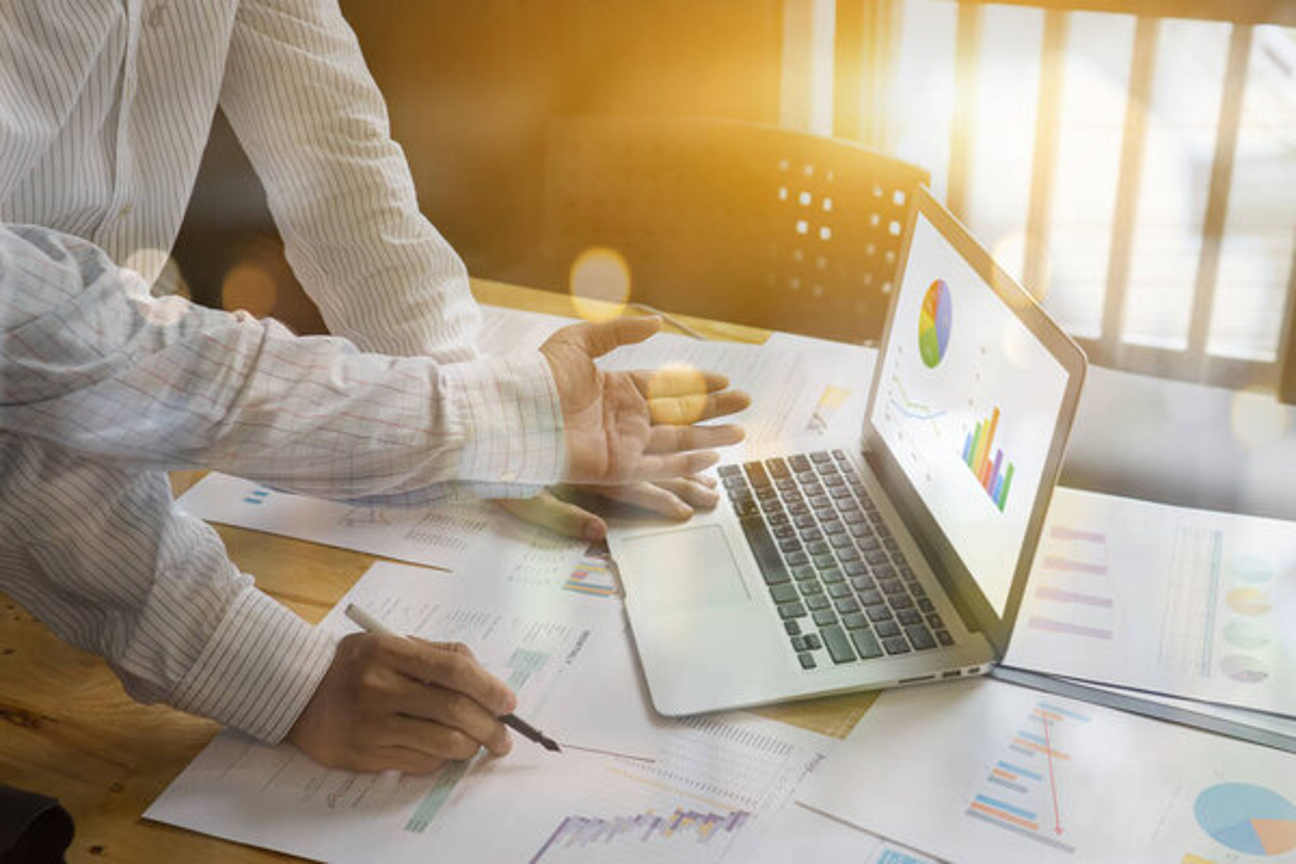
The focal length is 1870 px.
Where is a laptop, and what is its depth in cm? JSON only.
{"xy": [873, 510], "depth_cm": 111.8}
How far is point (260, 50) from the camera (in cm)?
125.9
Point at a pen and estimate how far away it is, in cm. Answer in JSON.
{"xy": [504, 720], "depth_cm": 97.7}
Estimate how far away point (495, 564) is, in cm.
111.6
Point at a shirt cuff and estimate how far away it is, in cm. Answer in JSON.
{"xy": [258, 668], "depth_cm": 98.0}
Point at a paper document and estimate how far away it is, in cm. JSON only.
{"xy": [398, 530], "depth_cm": 115.3}
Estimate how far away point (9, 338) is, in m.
0.938
